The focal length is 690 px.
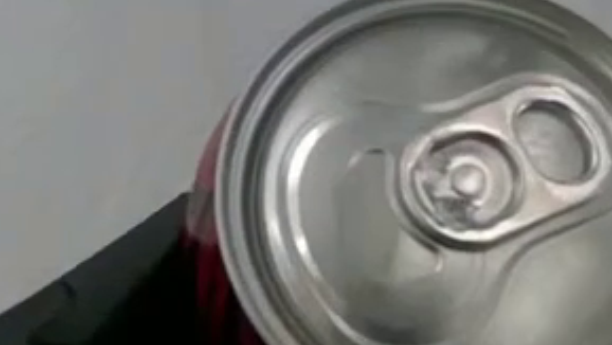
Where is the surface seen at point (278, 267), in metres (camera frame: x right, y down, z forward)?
(-0.003, 0.010, 0.078)

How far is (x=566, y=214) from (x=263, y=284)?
35mm

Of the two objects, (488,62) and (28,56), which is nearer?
(488,62)

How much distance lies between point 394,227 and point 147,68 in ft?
0.525

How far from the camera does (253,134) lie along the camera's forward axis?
0.271 feet

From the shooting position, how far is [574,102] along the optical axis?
8.2 centimetres

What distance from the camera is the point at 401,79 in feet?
0.280

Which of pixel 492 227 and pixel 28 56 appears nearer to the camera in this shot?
pixel 492 227

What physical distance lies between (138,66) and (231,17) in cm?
3.4

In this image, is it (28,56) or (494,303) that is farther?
(28,56)

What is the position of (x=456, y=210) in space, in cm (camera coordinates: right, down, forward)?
(1.7, 0.4, 7.8)

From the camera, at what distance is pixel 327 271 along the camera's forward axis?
0.256ft

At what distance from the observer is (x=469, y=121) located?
0.266ft

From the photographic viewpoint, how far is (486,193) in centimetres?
7.8

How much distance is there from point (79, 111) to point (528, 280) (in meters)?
0.171

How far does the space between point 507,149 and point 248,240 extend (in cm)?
3.2

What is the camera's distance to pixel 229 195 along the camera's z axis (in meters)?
0.081

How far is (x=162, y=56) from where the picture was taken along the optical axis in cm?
22.3

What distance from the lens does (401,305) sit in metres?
0.076

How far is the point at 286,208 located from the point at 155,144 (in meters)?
0.139

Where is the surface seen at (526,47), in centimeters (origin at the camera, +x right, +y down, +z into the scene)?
(2.9, -1.6, 8.7)
